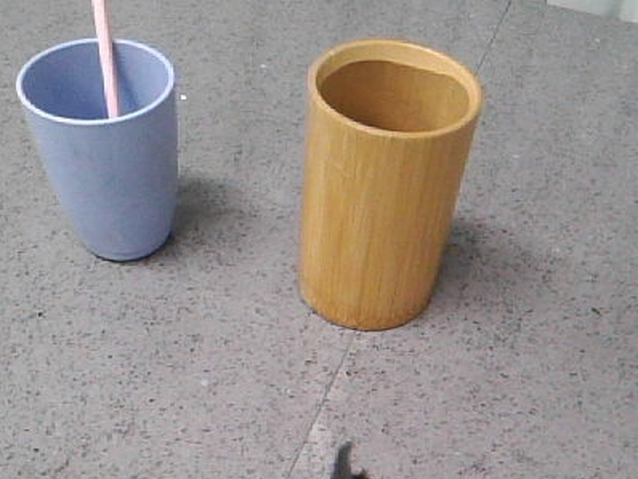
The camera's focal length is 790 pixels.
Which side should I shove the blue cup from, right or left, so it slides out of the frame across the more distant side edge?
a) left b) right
a
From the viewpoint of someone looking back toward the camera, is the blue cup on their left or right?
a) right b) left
a
